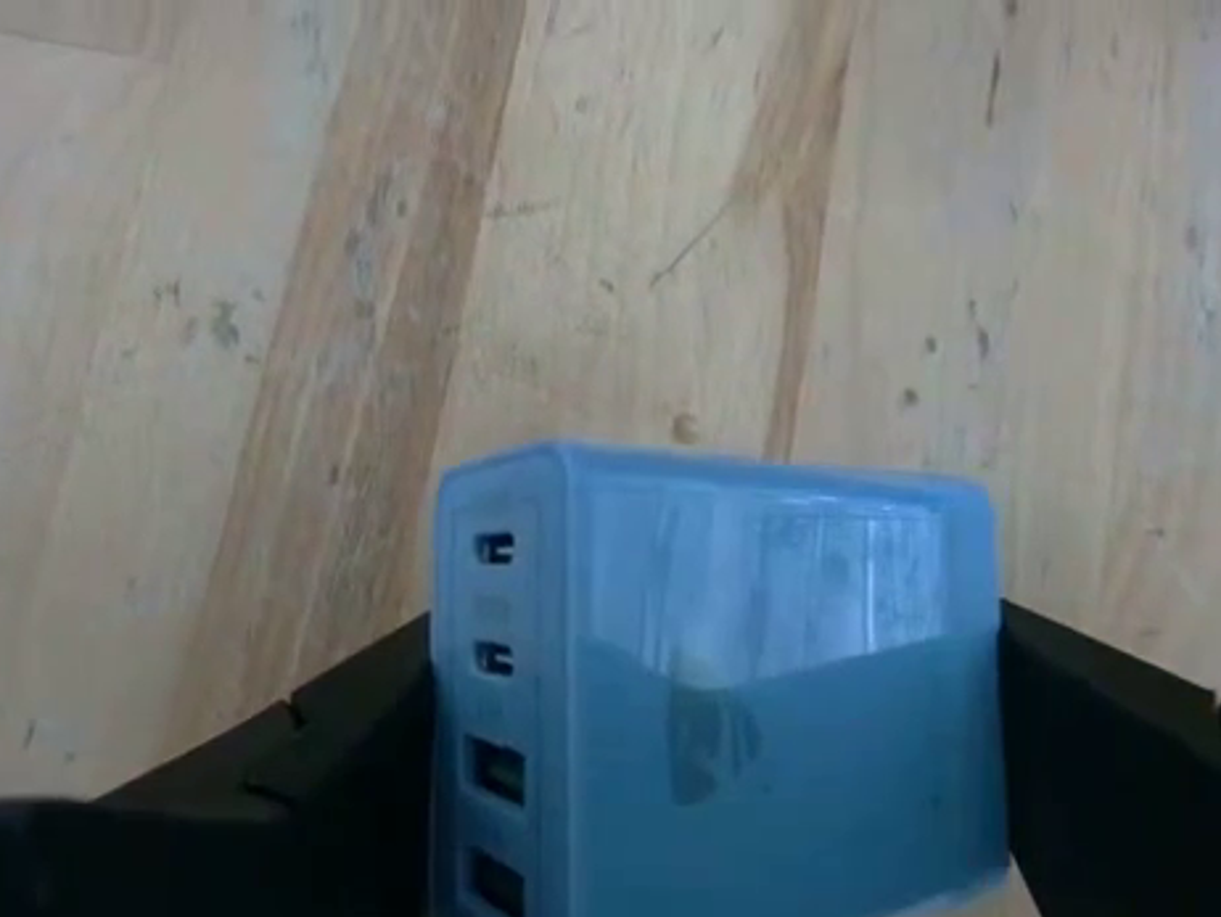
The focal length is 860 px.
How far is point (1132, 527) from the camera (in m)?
0.114
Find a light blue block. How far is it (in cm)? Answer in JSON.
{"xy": [738, 609], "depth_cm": 7.6}
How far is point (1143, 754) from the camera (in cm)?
6.9
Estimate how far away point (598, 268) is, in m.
0.112
